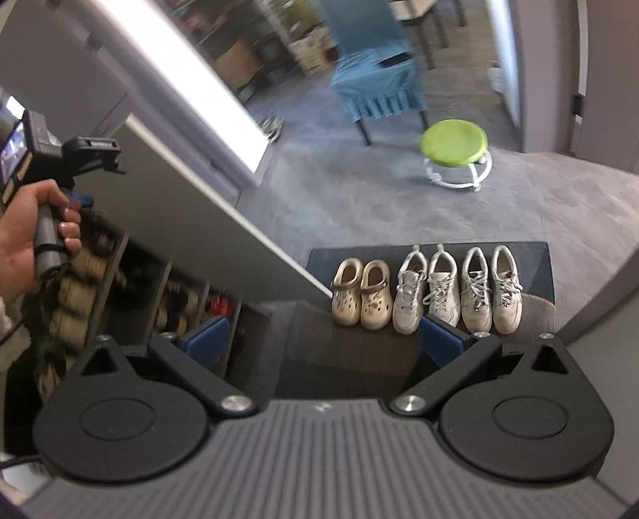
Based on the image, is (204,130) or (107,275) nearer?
(107,275)

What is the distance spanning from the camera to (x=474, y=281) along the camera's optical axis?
83.7 cm

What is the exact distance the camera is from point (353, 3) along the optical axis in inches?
42.86

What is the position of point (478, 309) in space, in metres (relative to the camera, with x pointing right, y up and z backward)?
(0.468, -0.159, -0.806)

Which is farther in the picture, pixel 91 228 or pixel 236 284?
pixel 236 284

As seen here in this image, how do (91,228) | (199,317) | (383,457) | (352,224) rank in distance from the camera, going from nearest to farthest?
(383,457) → (91,228) → (199,317) → (352,224)

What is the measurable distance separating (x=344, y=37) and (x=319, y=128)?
26.56 inches

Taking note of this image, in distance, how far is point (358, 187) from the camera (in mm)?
1433

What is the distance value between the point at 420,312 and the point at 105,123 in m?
1.847

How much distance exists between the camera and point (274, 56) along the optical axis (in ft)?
8.229

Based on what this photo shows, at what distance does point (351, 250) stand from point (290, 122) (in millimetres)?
1334

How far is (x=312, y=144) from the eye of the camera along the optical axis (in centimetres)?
178.9

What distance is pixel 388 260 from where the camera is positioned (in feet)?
3.771

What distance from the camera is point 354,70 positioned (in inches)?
48.30

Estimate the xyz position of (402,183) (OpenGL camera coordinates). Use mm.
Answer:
(365, 343, -1322)

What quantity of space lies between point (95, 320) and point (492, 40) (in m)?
2.901

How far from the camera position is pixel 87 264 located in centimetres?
62.5

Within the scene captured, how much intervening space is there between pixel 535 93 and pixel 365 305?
3.598ft

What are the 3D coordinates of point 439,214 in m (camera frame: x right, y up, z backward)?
(0.480, 0.178, -1.159)

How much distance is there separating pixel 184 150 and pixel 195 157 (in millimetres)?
83

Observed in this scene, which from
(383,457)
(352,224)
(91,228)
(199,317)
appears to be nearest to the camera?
(383,457)

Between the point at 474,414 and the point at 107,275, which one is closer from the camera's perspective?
the point at 474,414

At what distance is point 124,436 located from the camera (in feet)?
0.132
